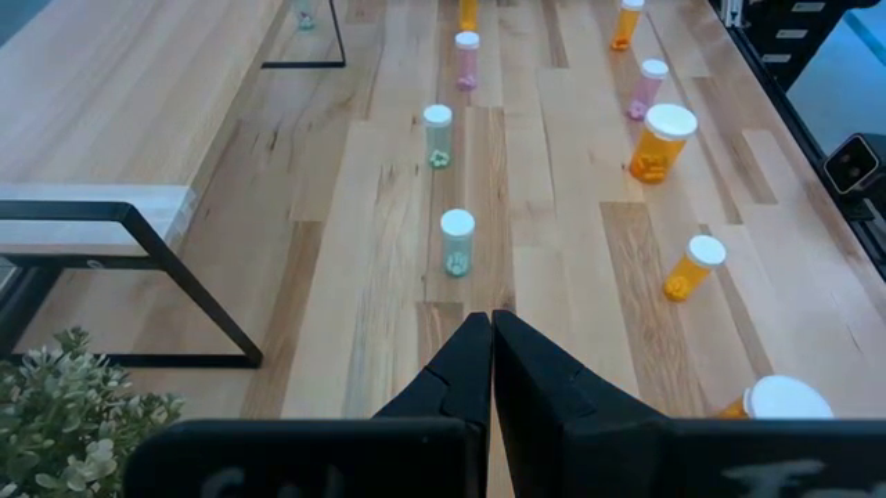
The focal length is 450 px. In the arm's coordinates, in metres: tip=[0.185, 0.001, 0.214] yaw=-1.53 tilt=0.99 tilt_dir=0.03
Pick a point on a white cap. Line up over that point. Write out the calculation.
White cap: pixel (780, 399)
Spot straight below the gripper: (462, 492)
Gap right in the image ~ 0.190 m
Gap up in the image ~ 0.038 m
Image right, in the arm's axes = (cos(yaw), sin(yaw)) = (cos(-1.53), sin(-1.53)) = (0.041, -0.999)
Image up, in the arm's axes = (-sin(yaw), cos(yaw)) = (0.999, 0.041)
Move = gap right * image right + gap up * image up = 0.190 * (0.041, -0.999) + 0.038 * (0.999, 0.041) = (0.046, -0.188) m
Target = tip + move = (0.185, 0.001) + (0.046, -0.188) = (0.231, -0.187) m
Distance to move = sqrt(0.046**2 + (-0.188)**2) = 0.194 m
Lined up already (within 0.02 m)? 0.194 >= 0.02, so no
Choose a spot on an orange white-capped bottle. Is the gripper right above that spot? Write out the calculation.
Orange white-capped bottle: pixel (702, 257)
Spot straight below the gripper: (462, 492)
Gap right in the image ~ 0.180 m
Gap up in the image ~ 0.144 m
Image right, in the arm's axes = (cos(yaw), sin(yaw)) = (cos(-1.53), sin(-1.53)) = (0.041, -0.999)
Image up, in the arm's axes = (-sin(yaw), cos(yaw)) = (0.999, 0.041)
Move = gap right * image right + gap up * image up = 0.180 * (0.041, -0.999) + 0.144 * (0.999, 0.041) = (0.151, -0.174) m
Target = tip + move = (0.185, 0.001) + (0.151, -0.174) = (0.336, -0.173) m
Distance to move = sqrt(0.151**2 + (-0.174)**2) = 0.230 m
Lined up (within 0.02 m)? 0.230 >= 0.02, so no
